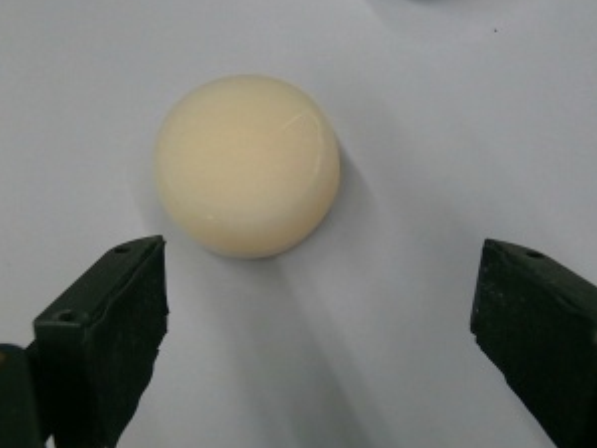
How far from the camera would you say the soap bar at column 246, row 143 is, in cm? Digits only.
14.5
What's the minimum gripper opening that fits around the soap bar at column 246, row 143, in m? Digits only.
0.063
